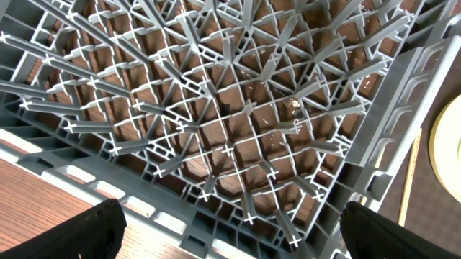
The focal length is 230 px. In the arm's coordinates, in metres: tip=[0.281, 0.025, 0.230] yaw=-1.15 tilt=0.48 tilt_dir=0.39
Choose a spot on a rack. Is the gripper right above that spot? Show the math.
Rack: pixel (238, 108)
Going straight down, the gripper lands at: (228, 157)
Offset right in the picture ~ 0.013 m
Offset up in the picture ~ 0.071 m
Picture right, in the arm's axes = (cos(yaw), sin(yaw)) = (cos(-1.15), sin(-1.15)) = (0.408, -0.913)
Picture up, in the arm's axes = (-sin(yaw), cos(yaw)) = (0.913, 0.408)
Move = offset right * picture right + offset up * picture up = 0.013 * (0.408, -0.913) + 0.071 * (0.913, 0.408) = (0.070, 0.017) m
New position = tip + move = (0.281, 0.025) + (0.070, 0.017) = (0.351, 0.042) m
Distance to move = sqrt(0.070**2 + 0.017**2) = 0.072 m
Lined up (within 0.02 m)? 0.072 >= 0.02, so no
